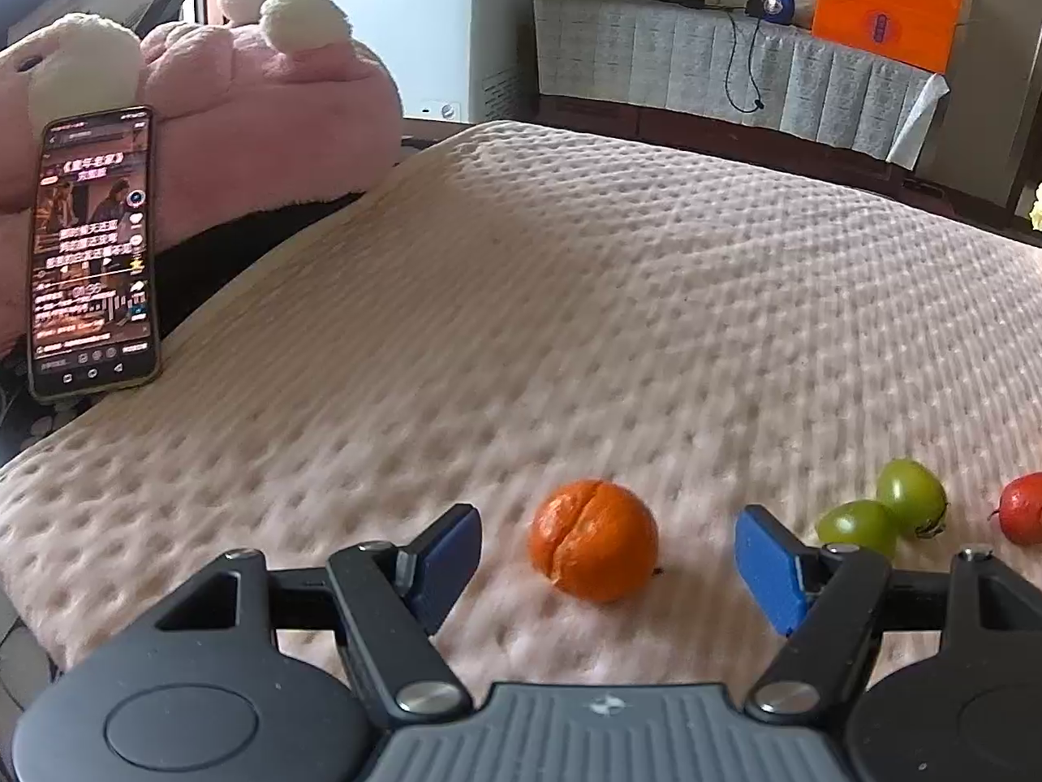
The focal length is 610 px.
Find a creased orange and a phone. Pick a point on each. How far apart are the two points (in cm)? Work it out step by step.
Creased orange: pixel (596, 553), depth: about 17.3 cm
Phone: pixel (96, 252), depth: about 22.7 cm
Gap in the image plane: about 28.8 cm
Depth gap = 22.7 - 17.3 = 5.4 cm
Total distance = sqrt(gap in the image plane^2 + depth gap^2) = sqrt(28.8^2 + 5.4^2) = 29.3 cm
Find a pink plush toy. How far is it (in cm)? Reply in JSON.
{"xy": [206, 102], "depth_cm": 27.6}
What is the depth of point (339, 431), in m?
0.229
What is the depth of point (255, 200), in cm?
29.7
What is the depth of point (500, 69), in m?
1.721
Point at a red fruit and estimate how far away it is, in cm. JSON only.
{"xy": [1031, 508], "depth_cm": 20.1}
